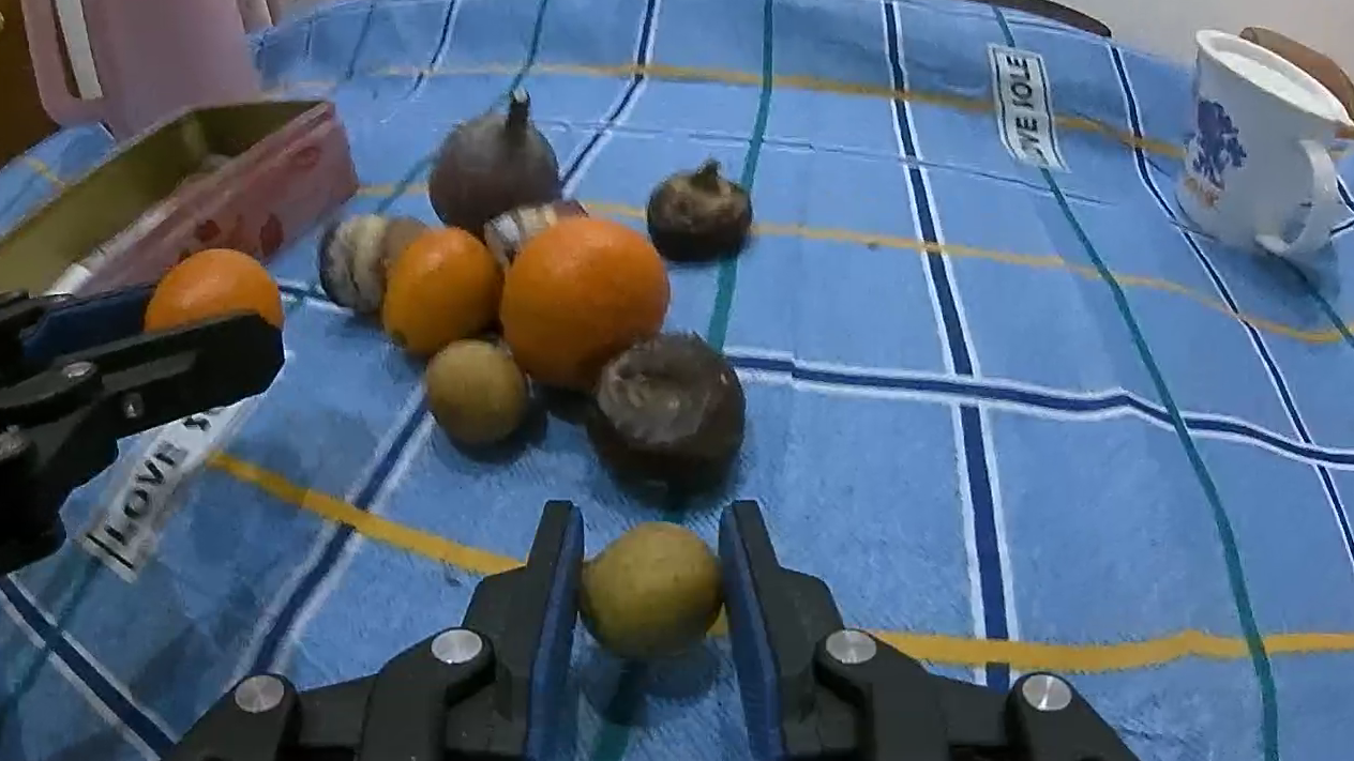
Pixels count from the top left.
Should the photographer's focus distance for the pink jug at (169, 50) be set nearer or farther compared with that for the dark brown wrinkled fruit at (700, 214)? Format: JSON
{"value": "farther"}
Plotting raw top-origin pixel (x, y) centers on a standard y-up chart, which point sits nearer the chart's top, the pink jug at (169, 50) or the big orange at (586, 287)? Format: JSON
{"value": "the big orange"}
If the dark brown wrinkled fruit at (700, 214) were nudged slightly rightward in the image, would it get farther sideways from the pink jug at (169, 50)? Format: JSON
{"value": "yes"}
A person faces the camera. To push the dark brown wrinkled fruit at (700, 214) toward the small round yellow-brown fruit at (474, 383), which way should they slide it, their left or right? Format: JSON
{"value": "right"}
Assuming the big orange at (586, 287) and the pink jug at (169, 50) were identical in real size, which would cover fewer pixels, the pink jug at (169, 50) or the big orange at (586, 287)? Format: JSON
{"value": "the pink jug"}
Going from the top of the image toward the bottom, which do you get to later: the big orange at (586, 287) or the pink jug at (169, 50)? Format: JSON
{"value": "the big orange"}
